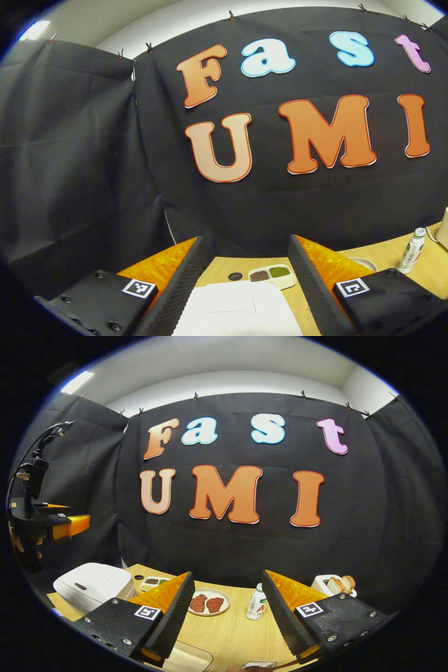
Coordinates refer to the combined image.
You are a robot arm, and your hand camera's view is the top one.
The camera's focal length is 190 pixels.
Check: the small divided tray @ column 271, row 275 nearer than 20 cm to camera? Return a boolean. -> false
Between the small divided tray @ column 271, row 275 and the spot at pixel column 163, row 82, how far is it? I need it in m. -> About 1.209 m apart.
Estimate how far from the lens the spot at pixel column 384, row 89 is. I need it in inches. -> 17.2 in.
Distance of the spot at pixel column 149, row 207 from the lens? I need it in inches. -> 37.6 in.
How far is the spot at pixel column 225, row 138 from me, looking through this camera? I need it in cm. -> Approximately 80.5 cm.
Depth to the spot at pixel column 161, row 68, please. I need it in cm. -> That's 92.2 cm.
